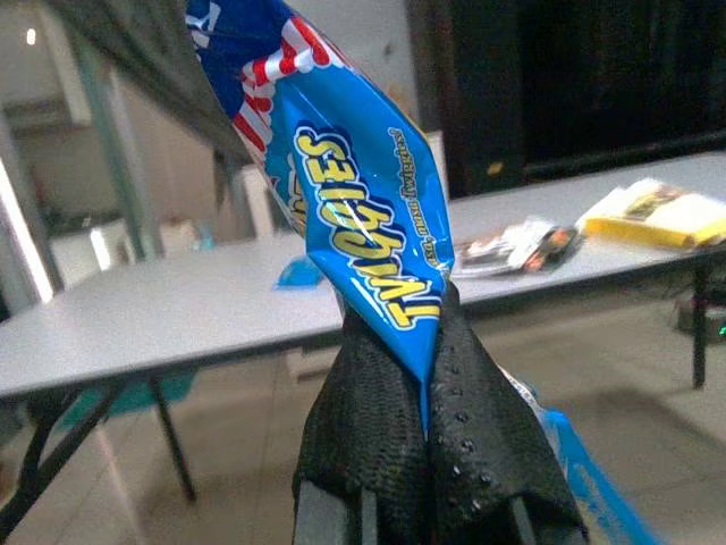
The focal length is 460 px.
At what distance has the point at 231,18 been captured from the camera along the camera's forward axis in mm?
85

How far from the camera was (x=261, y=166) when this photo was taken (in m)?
0.098

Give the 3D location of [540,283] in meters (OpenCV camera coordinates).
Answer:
(0.203, 0.010, 0.524)

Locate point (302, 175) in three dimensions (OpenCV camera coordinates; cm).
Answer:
(-1.2, -1.9, 9.0)

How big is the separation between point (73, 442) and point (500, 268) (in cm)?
74.0

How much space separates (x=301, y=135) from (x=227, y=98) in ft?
0.056

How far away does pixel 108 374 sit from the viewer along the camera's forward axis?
1.626 ft

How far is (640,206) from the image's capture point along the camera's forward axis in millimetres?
622

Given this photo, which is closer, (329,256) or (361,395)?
(361,395)

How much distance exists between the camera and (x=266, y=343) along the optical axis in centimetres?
50.8

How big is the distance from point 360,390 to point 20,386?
22.47 inches

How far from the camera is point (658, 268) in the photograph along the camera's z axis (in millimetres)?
533

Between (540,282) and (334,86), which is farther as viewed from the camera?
(540,282)

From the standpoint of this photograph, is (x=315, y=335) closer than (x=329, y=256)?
No

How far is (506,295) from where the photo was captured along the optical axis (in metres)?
0.515

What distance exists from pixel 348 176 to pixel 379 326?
0.106ft

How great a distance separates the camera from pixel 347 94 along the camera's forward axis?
0.089 m

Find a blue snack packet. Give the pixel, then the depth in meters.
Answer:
(351, 206), 0.091 meters
